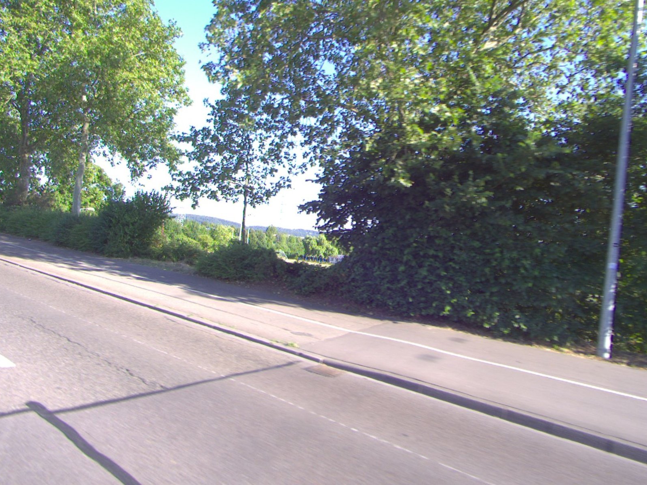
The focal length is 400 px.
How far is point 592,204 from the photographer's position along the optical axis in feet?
26.1

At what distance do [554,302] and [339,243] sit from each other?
536 cm

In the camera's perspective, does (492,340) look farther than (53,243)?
No

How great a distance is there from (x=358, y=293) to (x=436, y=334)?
2.71 metres

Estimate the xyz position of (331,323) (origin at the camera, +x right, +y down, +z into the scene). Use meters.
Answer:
(0.18, 1.70, 8.63)

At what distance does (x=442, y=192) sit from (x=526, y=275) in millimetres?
2438

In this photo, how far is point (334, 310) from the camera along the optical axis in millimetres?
10337

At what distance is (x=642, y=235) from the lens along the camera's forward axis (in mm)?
7862

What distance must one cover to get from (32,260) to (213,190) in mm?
6581

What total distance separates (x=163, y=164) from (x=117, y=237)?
8826 millimetres

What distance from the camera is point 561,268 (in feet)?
27.8

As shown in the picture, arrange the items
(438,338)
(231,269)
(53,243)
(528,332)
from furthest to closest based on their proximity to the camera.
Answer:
1. (53,243)
2. (231,269)
3. (528,332)
4. (438,338)

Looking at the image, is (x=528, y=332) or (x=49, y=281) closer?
(x=528, y=332)

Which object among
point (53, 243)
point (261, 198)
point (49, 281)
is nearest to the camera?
point (49, 281)

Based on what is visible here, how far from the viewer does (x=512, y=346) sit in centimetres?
777

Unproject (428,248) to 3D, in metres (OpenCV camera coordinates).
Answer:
(2.50, 0.14, 9.42)

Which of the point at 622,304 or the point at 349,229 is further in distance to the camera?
the point at 349,229

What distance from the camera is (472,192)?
7539mm

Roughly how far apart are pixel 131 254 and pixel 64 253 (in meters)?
3.02

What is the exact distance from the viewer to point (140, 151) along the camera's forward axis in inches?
870

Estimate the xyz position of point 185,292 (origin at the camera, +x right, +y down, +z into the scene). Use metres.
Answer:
(-3.63, 1.27, 10.64)

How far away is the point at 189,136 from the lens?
1360 centimetres

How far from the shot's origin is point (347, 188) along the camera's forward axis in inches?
388
